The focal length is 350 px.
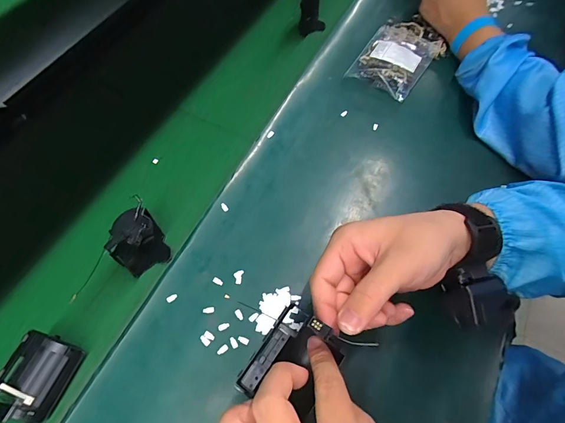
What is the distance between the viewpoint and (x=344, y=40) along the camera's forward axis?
58.0cm

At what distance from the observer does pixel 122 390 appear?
0.319 m

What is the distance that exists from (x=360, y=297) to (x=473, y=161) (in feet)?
1.032

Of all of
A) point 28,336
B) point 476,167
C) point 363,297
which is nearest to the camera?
point 363,297

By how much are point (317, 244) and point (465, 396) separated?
0.202m

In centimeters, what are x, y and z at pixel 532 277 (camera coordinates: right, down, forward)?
(22.1, 5.8, 31.2)

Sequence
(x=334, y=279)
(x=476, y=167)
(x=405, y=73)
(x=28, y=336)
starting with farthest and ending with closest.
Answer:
(x=405, y=73) → (x=476, y=167) → (x=28, y=336) → (x=334, y=279)

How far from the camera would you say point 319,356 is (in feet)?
0.835

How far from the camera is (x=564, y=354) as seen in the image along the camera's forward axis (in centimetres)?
102.5

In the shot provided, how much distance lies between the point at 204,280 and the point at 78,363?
133 mm

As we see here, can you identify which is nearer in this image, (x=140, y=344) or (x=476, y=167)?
(x=140, y=344)

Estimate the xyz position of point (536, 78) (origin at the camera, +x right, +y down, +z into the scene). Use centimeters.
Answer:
(30.6, -16.0, 42.4)

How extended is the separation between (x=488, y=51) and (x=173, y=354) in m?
0.514

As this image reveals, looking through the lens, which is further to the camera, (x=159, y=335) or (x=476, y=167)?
(x=476, y=167)

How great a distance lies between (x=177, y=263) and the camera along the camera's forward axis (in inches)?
14.85

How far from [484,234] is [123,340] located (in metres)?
0.336

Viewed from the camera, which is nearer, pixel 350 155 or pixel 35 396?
pixel 35 396

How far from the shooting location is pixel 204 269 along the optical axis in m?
0.377

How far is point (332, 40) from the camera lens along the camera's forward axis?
0.568 metres

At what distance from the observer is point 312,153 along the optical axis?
45.8 centimetres

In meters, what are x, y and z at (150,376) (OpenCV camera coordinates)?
(-0.122, 0.153, 0.327)

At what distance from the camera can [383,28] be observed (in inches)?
21.90

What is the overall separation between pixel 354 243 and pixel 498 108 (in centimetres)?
31.3
